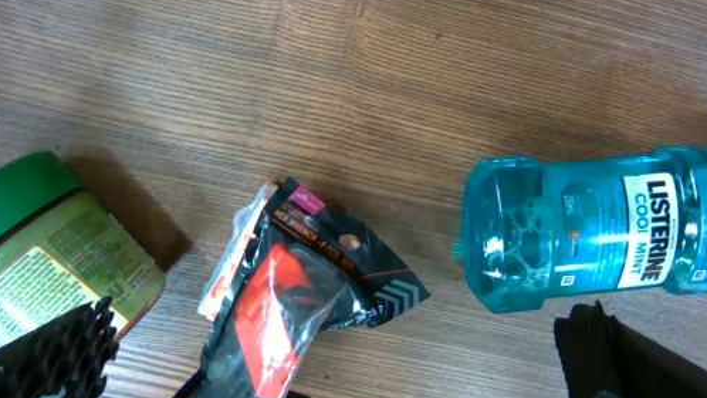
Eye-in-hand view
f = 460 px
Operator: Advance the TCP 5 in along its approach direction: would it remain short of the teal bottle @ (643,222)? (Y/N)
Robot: N
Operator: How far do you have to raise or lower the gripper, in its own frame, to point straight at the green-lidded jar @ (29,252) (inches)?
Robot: 1.4 in down
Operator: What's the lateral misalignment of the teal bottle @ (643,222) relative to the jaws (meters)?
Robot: 0.126 m to the right
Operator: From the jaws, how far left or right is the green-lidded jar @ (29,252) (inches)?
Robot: 4.7 in to the left
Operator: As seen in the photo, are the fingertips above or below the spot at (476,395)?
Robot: above
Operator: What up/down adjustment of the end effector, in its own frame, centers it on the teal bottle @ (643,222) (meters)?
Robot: 0.028 m down
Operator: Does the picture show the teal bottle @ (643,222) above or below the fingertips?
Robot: above
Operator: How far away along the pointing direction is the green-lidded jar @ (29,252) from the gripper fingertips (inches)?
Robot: 2.9 in
